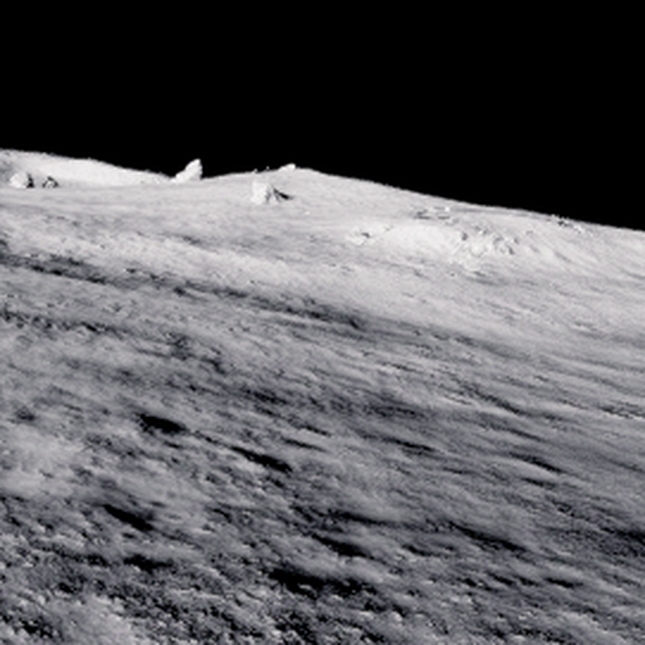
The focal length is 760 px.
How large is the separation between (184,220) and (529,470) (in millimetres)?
56937

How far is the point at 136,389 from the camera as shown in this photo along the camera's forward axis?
1433 cm

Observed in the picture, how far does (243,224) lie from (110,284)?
34.0m

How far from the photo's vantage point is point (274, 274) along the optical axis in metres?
43.4

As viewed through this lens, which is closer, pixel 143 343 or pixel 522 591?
pixel 522 591

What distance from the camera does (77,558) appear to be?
691 cm

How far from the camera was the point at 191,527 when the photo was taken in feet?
26.3

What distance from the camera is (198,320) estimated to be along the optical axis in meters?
24.7

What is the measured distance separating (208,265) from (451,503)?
35.3 meters

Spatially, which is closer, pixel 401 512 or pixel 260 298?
pixel 401 512

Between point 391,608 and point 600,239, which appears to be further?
point 600,239

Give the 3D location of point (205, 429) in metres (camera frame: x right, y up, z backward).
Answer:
(-1.76, -1.73, -12.11)

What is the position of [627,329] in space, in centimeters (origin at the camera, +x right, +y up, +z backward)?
(1674, -45, -4010)

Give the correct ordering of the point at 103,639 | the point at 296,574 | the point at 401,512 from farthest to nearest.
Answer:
the point at 401,512, the point at 296,574, the point at 103,639

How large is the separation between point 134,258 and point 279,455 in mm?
33310

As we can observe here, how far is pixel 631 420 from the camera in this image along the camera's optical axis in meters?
18.1

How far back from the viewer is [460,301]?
139ft

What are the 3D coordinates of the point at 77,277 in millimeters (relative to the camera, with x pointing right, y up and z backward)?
(-9386, 1560, -31763)

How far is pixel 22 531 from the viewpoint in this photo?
7.43 meters

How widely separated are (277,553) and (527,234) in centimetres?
5513

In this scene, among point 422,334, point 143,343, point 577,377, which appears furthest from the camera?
point 422,334

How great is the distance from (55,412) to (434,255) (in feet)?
146

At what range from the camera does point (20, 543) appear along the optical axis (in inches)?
281
